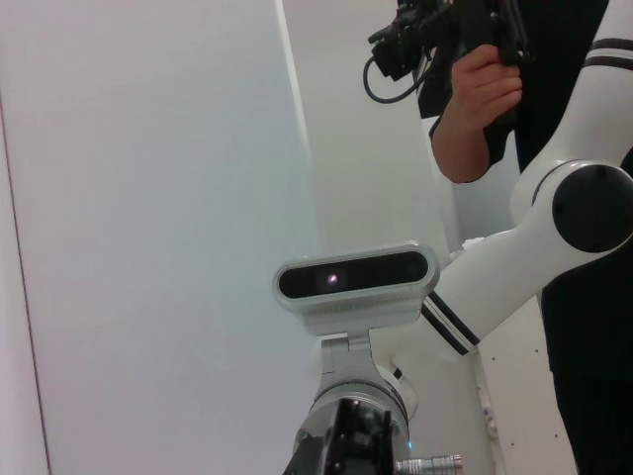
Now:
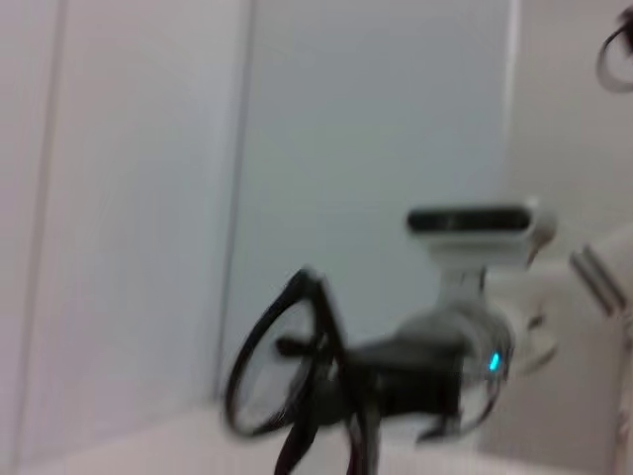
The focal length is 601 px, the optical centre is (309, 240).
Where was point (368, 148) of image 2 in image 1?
[169, 249]
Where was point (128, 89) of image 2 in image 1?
out of view
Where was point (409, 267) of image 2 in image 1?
[252, 366]
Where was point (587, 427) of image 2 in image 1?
[459, 446]
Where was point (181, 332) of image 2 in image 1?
out of view
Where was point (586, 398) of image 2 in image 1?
[449, 418]
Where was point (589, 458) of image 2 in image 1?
out of view
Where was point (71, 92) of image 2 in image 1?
out of view
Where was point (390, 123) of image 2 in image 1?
[185, 216]
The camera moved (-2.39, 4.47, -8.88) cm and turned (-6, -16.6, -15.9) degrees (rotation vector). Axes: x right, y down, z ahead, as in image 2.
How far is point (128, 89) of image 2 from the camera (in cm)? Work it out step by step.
Match in image 1: out of view, so can't triangulate
Depth ≈ 65.3 cm
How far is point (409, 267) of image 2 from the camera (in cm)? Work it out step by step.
Match in image 1: (252, 366)
Lens distortion: small
Corrected for the turn = (252, 366) rotated by (6, 16.6, 15.9) degrees = (401, 306)
Shift in y = 306 - 267 = 39 px
Pixels from centre = 306 - 240 = 66 px
Depth = (focal length · move down - pixels from centre · move ahead) / shift = (601 · 4.47 - 66 · (-8.88)) / 39 = (2686.47 - (-586.08)) / 39 = 3272.55 / 39 = 83.9 cm
